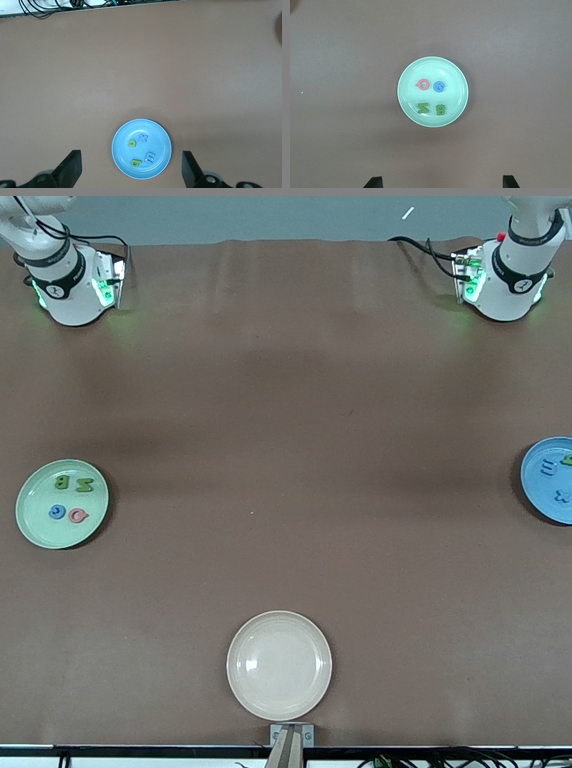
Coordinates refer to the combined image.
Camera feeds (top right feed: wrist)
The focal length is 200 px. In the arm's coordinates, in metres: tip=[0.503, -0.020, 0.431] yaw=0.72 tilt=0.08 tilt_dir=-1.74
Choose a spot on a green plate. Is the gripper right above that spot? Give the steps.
Green plate: at (405, 91)
Spot straight below the gripper: (459, 102)
Gap right in the image ≈ -0.155 m
Gap up in the image ≈ 0.033 m
Image right, in the arm's axes = (cos(yaw), sin(yaw)) = (cos(0.72), sin(0.72)) = (0.752, 0.659)
Image up, in the arm's axes = (-sin(yaw), cos(yaw)) = (-0.659, 0.752)
Move = gap right × image right + gap up × image up = -0.155 × (0.752, 0.659) + 0.033 × (-0.659, 0.752) = (-0.138, -0.077) m
New position = tip + move = (0.503, -0.020) + (-0.138, -0.077) = (0.365, -0.097) m
Length of the move = √((-0.138)² + (-0.077)²) = 0.158 m
Lined up (within 0.02 m)? 0.158 ≥ 0.02, so no
